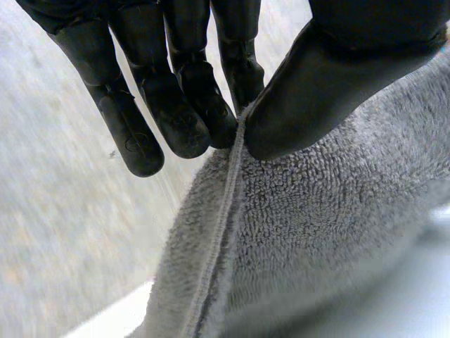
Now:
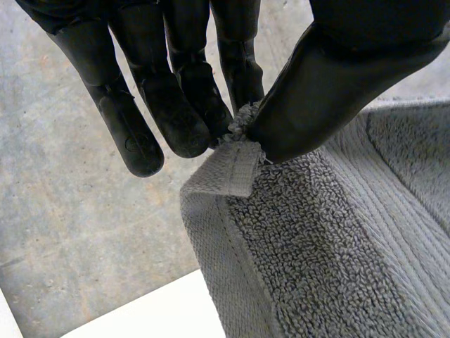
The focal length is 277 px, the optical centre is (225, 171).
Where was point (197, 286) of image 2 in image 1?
out of view
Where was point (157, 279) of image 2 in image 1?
out of view
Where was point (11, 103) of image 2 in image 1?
out of view
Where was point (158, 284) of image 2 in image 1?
out of view
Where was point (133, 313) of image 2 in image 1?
out of view
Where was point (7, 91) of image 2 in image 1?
out of view
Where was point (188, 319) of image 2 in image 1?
out of view
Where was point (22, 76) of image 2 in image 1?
out of view
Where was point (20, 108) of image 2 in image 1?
out of view
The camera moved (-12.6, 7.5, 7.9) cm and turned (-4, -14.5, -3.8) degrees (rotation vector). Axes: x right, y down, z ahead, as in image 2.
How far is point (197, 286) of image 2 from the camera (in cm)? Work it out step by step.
Match in image 1: out of view, so can't triangulate
Depth by eye ≈ 42.9 cm
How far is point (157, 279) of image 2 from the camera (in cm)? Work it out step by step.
Match in image 1: out of view, so can't triangulate
Depth by eye ≈ 47.4 cm
